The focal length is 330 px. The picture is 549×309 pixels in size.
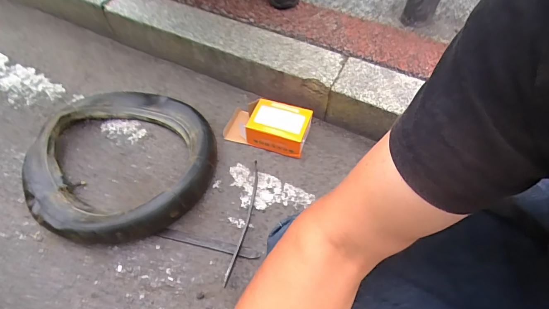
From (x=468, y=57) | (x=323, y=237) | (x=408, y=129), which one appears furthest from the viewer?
(x=323, y=237)

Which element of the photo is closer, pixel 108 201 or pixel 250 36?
pixel 108 201

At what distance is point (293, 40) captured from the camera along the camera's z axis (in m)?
0.837

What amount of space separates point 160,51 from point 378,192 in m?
0.917

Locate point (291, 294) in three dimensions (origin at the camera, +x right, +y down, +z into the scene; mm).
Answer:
(14, 117, 275)

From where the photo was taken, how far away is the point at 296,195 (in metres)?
0.727

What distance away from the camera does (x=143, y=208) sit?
25.01 inches

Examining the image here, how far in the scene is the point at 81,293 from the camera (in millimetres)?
610

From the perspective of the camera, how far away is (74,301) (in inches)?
23.69

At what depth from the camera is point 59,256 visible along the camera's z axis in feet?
2.139

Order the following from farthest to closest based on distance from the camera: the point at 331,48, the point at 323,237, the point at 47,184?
the point at 331,48 > the point at 47,184 > the point at 323,237

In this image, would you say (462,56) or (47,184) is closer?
(462,56)

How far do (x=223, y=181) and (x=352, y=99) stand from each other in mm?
344

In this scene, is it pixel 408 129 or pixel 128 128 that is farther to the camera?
pixel 128 128

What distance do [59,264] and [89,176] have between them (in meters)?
0.204

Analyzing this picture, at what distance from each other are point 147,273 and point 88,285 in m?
0.108

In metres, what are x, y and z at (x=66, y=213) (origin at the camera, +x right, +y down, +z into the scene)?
(-0.420, 0.120, 0.664)

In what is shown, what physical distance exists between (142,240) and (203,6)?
65.2 centimetres

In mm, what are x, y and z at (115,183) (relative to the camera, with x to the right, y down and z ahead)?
(-368, 67, 760)

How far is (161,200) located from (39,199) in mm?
265

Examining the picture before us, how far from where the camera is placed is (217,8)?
92.9 cm

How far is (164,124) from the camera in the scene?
2.772 feet

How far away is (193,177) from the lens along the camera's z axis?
676 millimetres
